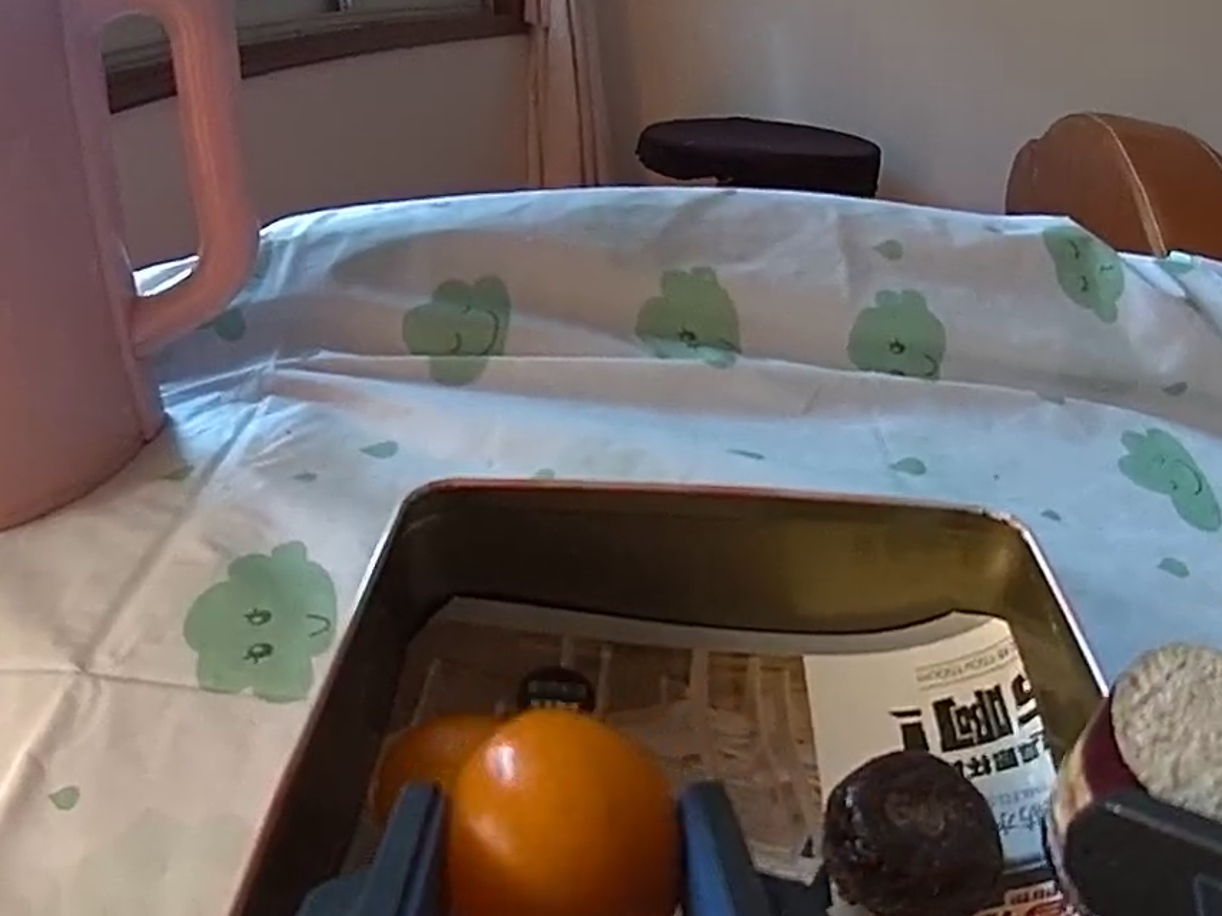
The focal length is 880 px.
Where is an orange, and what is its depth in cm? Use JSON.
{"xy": [563, 813], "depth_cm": 10.3}
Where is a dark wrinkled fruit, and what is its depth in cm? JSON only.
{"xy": [912, 839], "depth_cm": 14.6}
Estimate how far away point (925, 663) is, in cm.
20.7
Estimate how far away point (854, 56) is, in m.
1.988
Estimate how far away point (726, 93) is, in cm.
217.7
